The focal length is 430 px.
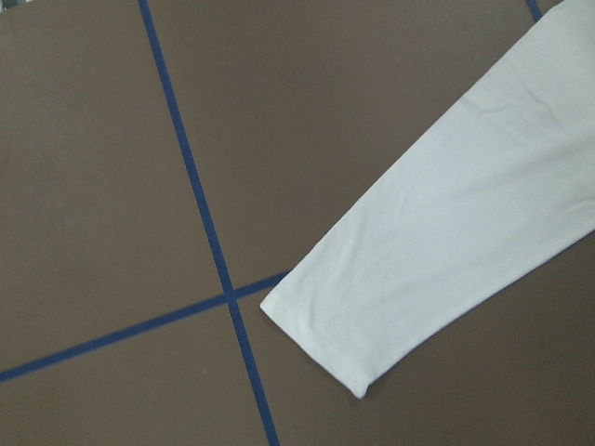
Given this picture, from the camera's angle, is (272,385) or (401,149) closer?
(272,385)

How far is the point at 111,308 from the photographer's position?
44.1 centimetres

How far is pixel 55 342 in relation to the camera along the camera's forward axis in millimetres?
439

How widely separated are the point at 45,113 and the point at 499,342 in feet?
1.756

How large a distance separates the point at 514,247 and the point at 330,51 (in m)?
0.280

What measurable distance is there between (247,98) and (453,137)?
22.1cm

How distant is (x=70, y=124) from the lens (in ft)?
1.571

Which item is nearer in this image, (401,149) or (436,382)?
(436,382)

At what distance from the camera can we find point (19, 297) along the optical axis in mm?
449

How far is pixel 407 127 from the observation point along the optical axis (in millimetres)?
451

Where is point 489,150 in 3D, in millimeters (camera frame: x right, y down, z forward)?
(196, -76, 441)

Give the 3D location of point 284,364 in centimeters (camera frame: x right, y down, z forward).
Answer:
(-1.3, 13.5, 42.1)

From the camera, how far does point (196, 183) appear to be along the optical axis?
45.7 cm

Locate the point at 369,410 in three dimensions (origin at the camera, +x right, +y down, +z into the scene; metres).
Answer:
(0.068, 0.174, 0.408)

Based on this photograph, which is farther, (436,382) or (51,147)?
(51,147)

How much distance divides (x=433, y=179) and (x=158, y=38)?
34.3cm

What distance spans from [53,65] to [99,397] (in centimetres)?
36.9

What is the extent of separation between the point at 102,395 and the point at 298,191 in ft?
0.924

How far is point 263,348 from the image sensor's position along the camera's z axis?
1.393 feet

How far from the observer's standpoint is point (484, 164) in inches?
17.29

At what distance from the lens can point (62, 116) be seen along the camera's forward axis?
1.578 ft
